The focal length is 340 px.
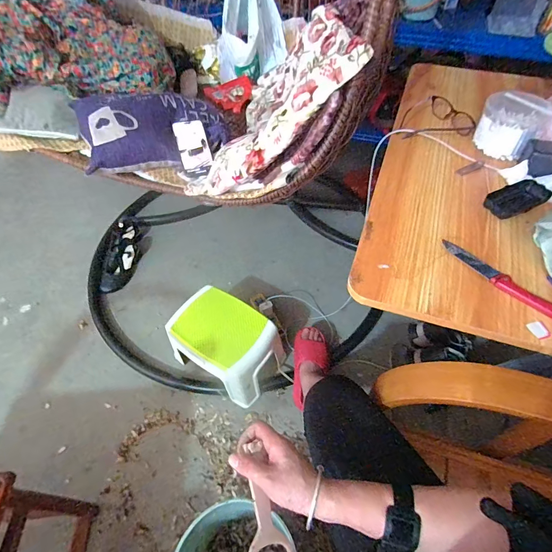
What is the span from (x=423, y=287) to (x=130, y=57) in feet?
3.411

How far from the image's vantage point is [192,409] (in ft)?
3.369

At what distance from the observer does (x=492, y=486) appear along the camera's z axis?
0.592 meters

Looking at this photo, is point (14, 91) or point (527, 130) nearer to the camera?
point (527, 130)

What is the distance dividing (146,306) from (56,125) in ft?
2.018

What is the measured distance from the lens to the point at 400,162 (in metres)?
0.662

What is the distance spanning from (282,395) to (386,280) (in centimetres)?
68.1

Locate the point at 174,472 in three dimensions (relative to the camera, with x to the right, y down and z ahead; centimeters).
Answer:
(-27.2, 52.9, 92.3)

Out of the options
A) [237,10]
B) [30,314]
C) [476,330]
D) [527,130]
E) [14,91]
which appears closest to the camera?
[476,330]

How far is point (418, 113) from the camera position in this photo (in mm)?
779

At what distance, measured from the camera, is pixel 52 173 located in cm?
166.3

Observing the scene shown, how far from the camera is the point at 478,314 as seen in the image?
1.469 ft

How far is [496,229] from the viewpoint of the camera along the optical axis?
546 mm

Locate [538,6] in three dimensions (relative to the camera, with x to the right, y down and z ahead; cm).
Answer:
(93.4, -95.5, 121.9)

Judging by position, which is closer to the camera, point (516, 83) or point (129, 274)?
point (516, 83)

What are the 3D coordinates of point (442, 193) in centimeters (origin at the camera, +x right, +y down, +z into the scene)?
(29.5, -14.5, 60.7)

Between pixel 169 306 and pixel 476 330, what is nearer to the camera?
pixel 476 330

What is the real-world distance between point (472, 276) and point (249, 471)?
39.5cm

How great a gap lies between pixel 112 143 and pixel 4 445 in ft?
2.894

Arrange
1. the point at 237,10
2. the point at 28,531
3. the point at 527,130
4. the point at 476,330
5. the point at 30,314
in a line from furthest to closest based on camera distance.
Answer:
the point at 30,314 → the point at 237,10 → the point at 28,531 → the point at 527,130 → the point at 476,330

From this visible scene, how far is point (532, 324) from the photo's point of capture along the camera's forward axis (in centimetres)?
43.5

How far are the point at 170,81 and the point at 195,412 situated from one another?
3.307 feet

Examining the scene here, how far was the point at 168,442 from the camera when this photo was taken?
3.179 feet
